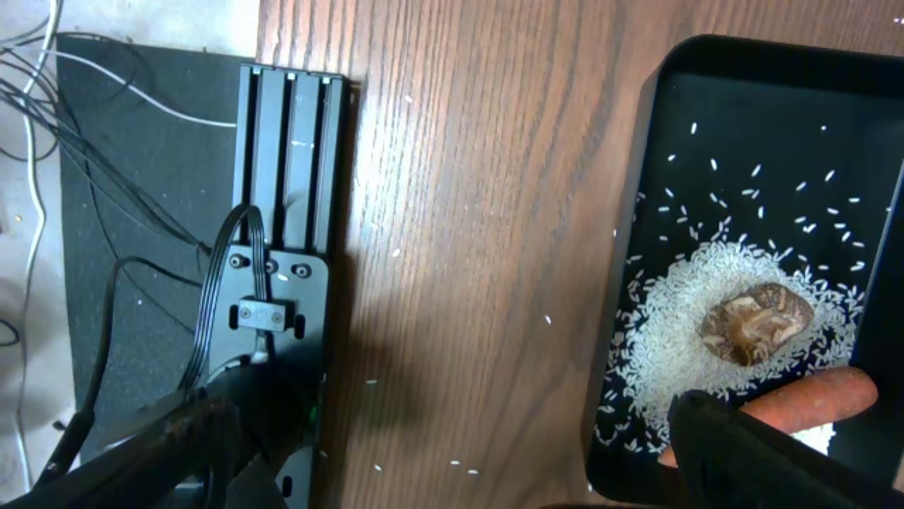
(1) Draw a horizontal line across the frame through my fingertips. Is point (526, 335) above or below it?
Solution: above
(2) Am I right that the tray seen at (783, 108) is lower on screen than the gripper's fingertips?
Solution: no
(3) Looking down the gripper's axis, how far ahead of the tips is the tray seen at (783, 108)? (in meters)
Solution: 0.21 m
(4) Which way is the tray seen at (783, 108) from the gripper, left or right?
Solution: right
